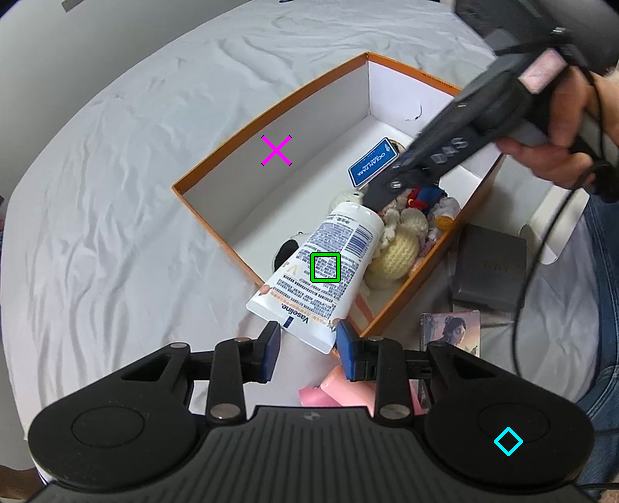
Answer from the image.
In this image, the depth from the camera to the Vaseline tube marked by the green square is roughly 0.174 meters.
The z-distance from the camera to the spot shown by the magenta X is 0.315 meters.
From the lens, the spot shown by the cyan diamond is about 0.042 meters away.
